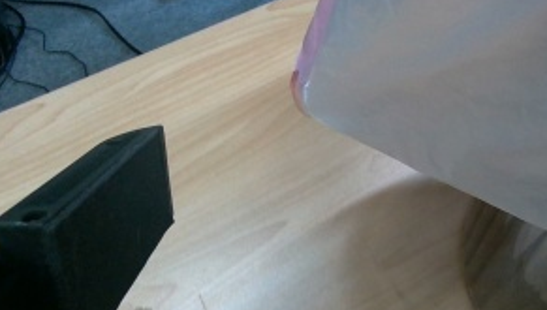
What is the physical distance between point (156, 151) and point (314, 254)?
0.570ft

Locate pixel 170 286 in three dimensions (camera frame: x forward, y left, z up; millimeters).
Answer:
(246, 58, -75)

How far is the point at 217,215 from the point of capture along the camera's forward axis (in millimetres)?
265

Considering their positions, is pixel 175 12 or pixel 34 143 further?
pixel 175 12

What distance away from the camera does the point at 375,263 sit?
0.763ft

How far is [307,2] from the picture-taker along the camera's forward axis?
1.189 feet

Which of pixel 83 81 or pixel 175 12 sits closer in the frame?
pixel 83 81

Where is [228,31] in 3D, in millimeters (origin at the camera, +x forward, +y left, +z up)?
(356, 39, 108)

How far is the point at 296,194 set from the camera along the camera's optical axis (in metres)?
0.264

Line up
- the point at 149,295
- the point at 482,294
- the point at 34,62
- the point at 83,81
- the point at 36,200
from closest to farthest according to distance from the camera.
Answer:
the point at 36,200, the point at 482,294, the point at 149,295, the point at 83,81, the point at 34,62

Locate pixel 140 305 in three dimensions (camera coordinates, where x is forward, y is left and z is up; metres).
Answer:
(0.243, 0.074, -0.084)

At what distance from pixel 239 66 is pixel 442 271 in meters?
0.213

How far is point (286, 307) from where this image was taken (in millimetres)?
229

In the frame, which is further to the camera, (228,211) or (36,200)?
(228,211)

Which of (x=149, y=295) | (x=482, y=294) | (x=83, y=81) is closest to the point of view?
(x=482, y=294)

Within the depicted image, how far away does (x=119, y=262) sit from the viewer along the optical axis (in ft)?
0.245

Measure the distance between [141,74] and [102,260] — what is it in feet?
0.968

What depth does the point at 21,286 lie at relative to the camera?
0.203 ft

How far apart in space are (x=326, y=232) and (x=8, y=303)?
0.200 m

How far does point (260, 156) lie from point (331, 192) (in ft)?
0.184

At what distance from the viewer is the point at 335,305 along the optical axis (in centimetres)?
22.5

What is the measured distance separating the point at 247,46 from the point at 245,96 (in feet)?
0.183

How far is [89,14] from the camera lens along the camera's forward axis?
1414 mm
